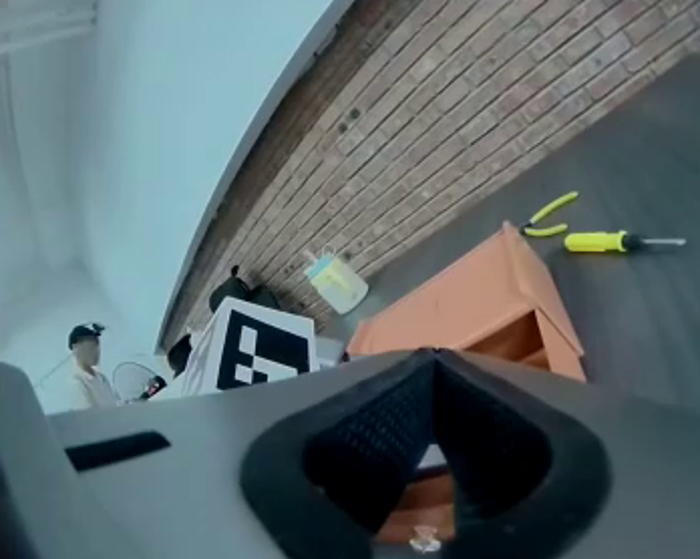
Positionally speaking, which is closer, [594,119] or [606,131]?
[606,131]

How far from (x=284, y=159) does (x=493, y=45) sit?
0.862 metres

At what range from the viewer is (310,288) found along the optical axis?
153.3 centimetres

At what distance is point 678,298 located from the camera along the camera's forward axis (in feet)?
0.471

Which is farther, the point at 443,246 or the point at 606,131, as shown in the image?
the point at 443,246

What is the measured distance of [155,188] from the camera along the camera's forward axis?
155.9cm

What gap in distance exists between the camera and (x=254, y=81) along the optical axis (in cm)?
86.3

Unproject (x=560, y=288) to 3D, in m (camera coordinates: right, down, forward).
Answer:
(0.214, 0.019, 0.270)

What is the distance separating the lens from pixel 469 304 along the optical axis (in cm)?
26.9

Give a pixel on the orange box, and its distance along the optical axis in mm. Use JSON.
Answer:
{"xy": [471, 302], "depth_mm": 267}

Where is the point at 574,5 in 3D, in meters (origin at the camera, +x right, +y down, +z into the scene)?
(0.509, -0.644, 0.399)

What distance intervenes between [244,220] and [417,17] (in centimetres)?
119.1

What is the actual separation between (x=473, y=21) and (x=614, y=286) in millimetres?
761

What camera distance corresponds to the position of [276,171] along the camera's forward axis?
1.208 m

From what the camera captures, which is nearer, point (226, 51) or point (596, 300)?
point (596, 300)

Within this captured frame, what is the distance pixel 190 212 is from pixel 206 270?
24.27 inches

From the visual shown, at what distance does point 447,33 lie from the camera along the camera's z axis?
1.984ft

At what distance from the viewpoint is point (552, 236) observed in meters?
0.341
